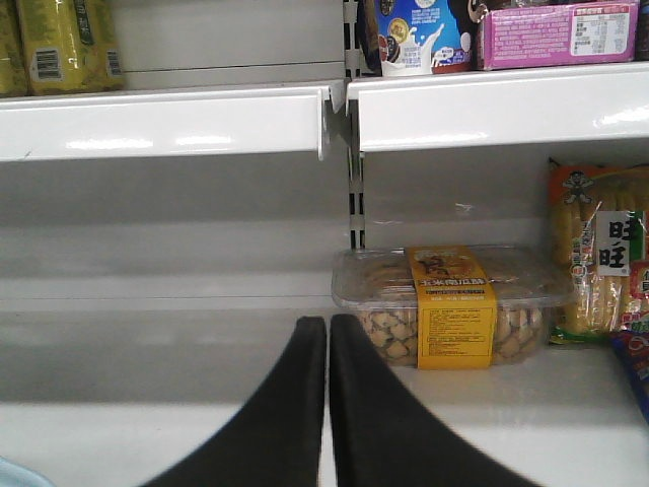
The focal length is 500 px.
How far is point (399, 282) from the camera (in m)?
0.522
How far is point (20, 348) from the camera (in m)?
0.632
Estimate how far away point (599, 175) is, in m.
0.550
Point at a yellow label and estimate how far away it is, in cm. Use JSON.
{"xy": [446, 305], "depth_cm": 48.0}
